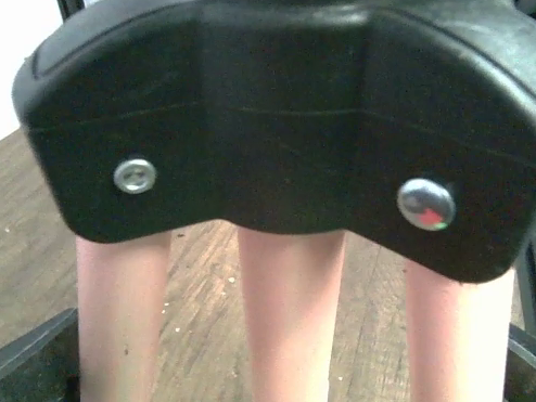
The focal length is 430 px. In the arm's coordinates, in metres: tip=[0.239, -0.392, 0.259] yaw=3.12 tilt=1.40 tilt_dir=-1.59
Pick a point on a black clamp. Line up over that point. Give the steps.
Black clamp: pixel (280, 95)
Where the gripper would land: (273, 332)
Offset right in the picture ≈ 0.001 m
Offset up in the picture ≈ -0.009 m, after correcting for the viewing angle (in raw pixels, the point is above the landing spot)
Picture right, in the arm's axes = (cos(yaw), sin(yaw)) = (cos(3.12), sin(3.12)) = (-1.000, 0.022)
Picture up, in the arm's axes = (-sin(yaw), cos(yaw)) = (-0.022, -1.000)
Move = offset right × picture right + offset up × picture up = 0.001 × (-1.000, 0.022) + (-0.009) × (-0.022, -1.000) = (-0.001, 0.009) m
Target = tip + move = (0.239, -0.392) + (-0.001, 0.009) = (0.238, -0.383) m
Distance to move = √((-0.001)² + 0.009²) = 0.009 m
Lined up to begin with (within 0.02 m)? 0.009 < 0.02, so yes
